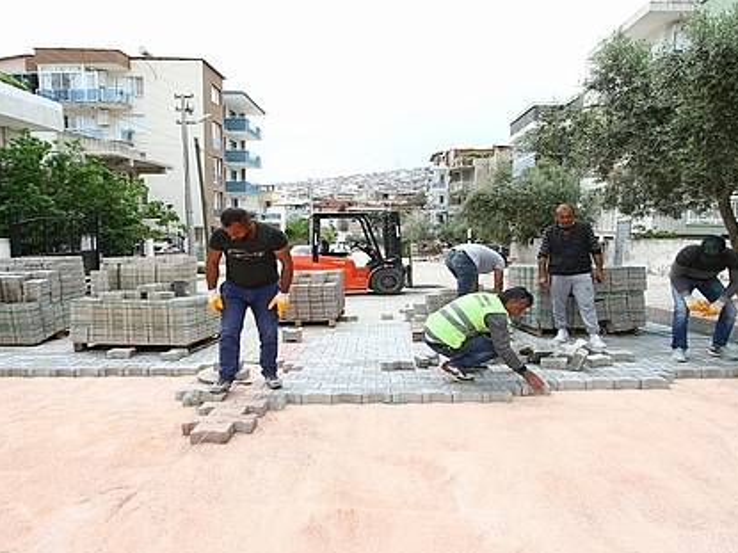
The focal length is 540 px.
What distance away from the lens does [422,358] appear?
17.9 feet

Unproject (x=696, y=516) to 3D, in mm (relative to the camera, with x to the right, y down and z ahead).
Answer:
(1618, 1184, 2711)

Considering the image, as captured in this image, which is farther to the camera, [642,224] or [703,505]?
[642,224]

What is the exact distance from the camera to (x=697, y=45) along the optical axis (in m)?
6.78

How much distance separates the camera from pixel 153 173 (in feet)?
105

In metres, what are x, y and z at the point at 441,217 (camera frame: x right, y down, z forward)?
(8.16, -6.59, 60.44)

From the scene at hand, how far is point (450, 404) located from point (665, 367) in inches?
95.4

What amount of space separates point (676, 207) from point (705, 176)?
1523mm

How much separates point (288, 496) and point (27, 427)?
7.86ft

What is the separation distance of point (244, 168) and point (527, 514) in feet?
137

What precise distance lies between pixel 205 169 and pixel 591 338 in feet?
108

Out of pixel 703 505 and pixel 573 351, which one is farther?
pixel 573 351

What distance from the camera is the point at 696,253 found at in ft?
18.4

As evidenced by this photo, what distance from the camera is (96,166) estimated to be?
16644 millimetres

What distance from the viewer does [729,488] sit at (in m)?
3.00

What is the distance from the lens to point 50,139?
23.6 metres

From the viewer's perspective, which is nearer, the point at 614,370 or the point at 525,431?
the point at 525,431

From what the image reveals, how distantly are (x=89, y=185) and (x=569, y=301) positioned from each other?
47.1 feet

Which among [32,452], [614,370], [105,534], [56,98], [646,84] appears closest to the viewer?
[105,534]

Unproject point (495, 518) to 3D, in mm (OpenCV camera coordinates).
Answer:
(625, 1193, 2722)

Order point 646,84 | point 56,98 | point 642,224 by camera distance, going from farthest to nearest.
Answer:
point 56,98, point 642,224, point 646,84

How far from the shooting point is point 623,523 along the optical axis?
2654 millimetres

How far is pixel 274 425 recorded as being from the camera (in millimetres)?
4051
